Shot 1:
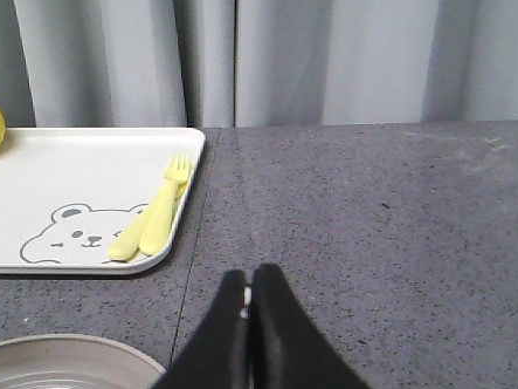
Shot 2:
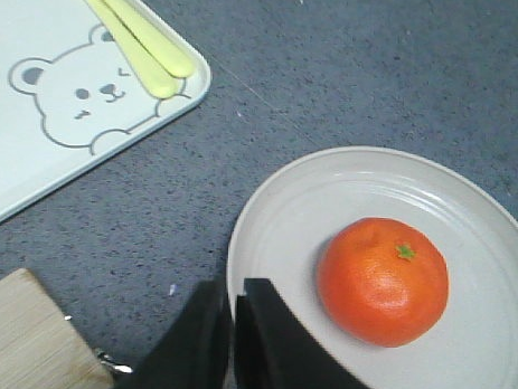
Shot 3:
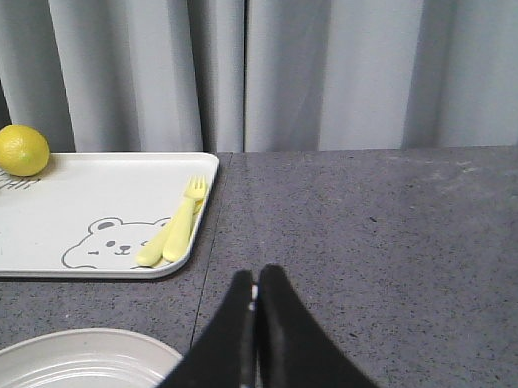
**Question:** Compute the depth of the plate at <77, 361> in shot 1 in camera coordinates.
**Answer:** 14.1in

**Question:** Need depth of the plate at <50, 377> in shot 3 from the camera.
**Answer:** 13.9in

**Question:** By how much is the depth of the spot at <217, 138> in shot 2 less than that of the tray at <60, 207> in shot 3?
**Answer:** 7.1in

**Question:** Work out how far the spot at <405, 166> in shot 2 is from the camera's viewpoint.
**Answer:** 14.9in

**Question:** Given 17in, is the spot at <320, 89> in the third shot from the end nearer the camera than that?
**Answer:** nope

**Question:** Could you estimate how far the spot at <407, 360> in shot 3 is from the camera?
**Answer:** 14.4in

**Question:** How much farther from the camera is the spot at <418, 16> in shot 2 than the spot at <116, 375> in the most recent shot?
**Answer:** 6.1in

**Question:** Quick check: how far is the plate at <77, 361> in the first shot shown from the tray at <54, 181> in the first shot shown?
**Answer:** 10.8in

